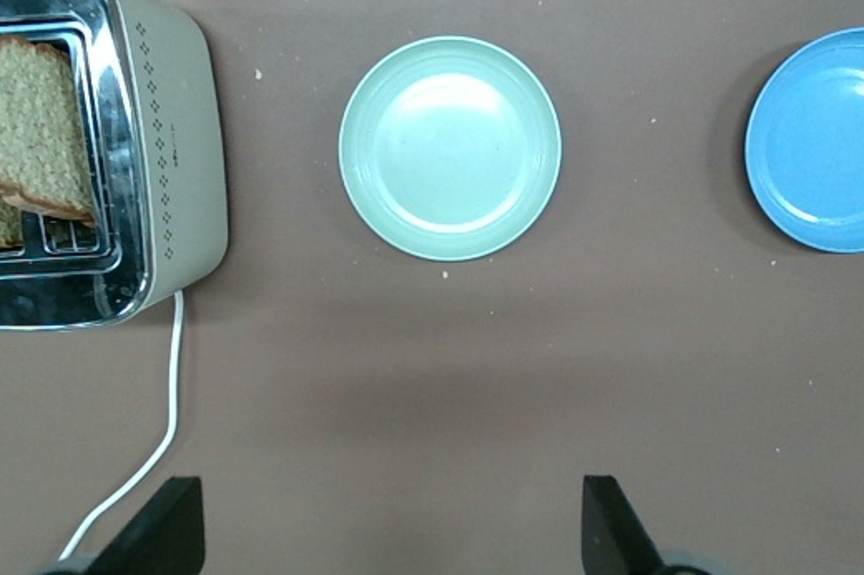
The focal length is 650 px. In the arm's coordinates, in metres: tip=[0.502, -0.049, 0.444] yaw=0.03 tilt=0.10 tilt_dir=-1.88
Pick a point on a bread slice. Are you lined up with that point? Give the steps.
Bread slice: at (19, 127)
Going straight down, the gripper lands at: (441, 223)
Error right in the image ≈ -0.253 m
Error up in the image ≈ 0.097 m
Image right, in the arm's axes = (cos(yaw), sin(yaw)) = (cos(0.03), sin(0.03)) = (1.000, 0.030)
Image up, in the arm's axes = (-sin(yaw), cos(yaw)) = (-0.030, 1.000)
Move = error right × image right + error up × image up = -0.253 × (1.000, 0.030) + 0.097 × (-0.030, 1.000) = (-0.256, 0.089) m
New position = tip + move = (0.502, -0.049) + (-0.256, 0.089) = (0.246, 0.040) m
Length of the move = √((-0.256)² + 0.089²) = 0.271 m
Lined up (within 0.02 m)? 0.271 ≥ 0.02, so no
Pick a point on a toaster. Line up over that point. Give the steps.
Toaster: at (137, 52)
Going straight down, the gripper lands at: (441, 223)
Error right in the image ≈ -0.201 m
Error up in the image ≈ 0.146 m
Image right, in the arm's axes = (cos(yaw), sin(yaw)) = (cos(0.03), sin(0.03)) = (1.000, 0.030)
Image up, in the arm's axes = (-sin(yaw), cos(yaw)) = (-0.030, 1.000)
Move = error right × image right + error up × image up = -0.201 × (1.000, 0.030) + 0.146 × (-0.030, 1.000) = (-0.205, 0.140) m
New position = tip + move = (0.502, -0.049) + (-0.205, 0.140) = (0.297, 0.091) m
Length of the move = √((-0.205)² + 0.140²) = 0.248 m
Lined up to begin with (within 0.02 m)? 0.248 ≥ 0.02, so no
